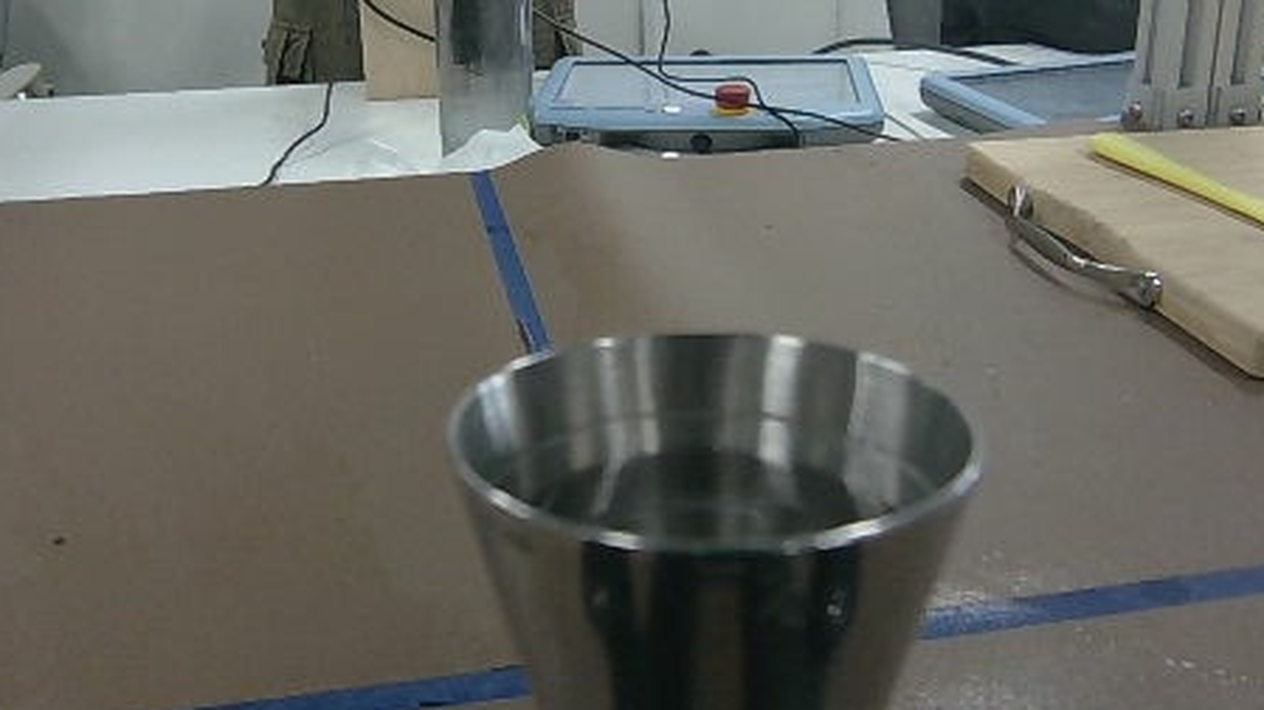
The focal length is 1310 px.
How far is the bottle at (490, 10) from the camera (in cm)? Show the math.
Actual span ~ 6.5 cm
Endpoints: (438, 13), (531, 9)
Span in the image = sqrt((531 - 438)**2 + (13 - 9)**2) = 93 px
Distance = focal length * actual span / span in the image = 1310 * 6.5 / 93 = 91.6 cm
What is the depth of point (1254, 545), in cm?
34.7
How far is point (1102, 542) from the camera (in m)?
0.35
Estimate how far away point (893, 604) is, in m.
0.18
